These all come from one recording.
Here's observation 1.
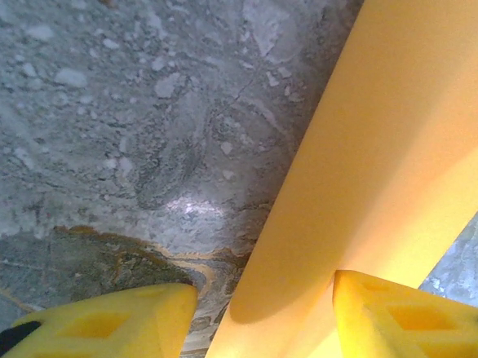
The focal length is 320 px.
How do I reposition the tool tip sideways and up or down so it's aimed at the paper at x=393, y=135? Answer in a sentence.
The in-plane displacement between the gripper axis and the paper at x=393, y=135 amounts to 0.031 meters right and 0.047 meters up.
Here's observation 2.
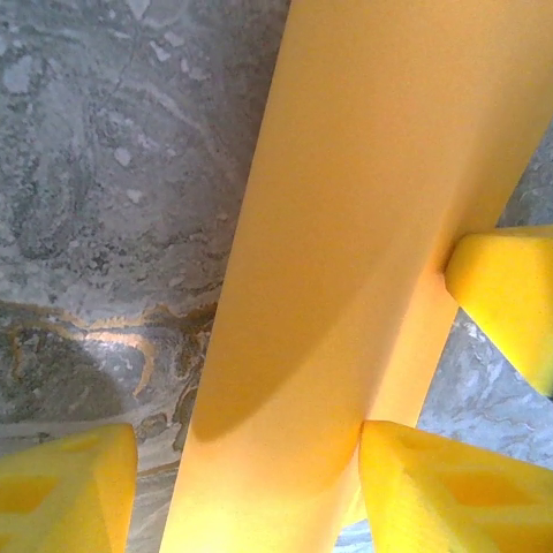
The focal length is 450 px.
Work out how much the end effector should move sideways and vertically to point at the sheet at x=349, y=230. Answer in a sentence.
The end effector points straight at the sheet at x=349, y=230 after shifting 0.018 meters right and 0.044 meters up.
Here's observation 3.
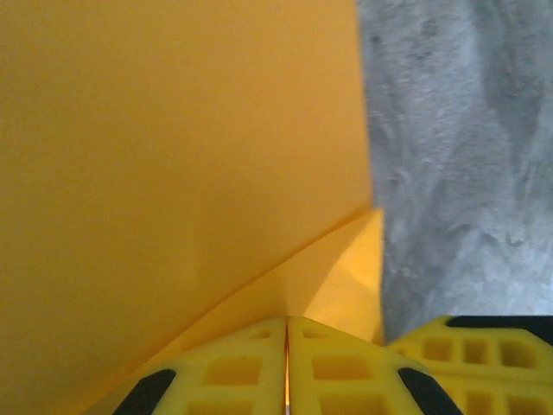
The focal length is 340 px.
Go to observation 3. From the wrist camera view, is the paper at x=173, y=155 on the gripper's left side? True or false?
true
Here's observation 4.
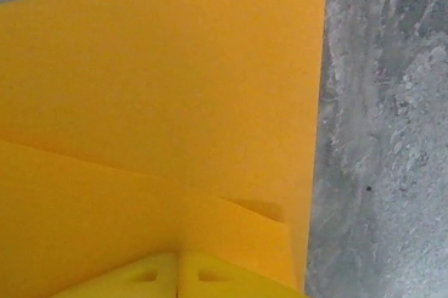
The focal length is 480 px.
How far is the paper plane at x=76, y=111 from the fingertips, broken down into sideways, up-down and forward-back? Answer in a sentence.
To land the fingertips on the paper plane at x=76, y=111, translate the gripper 0.014 meters left, 0.041 meters up and 0.009 meters back.
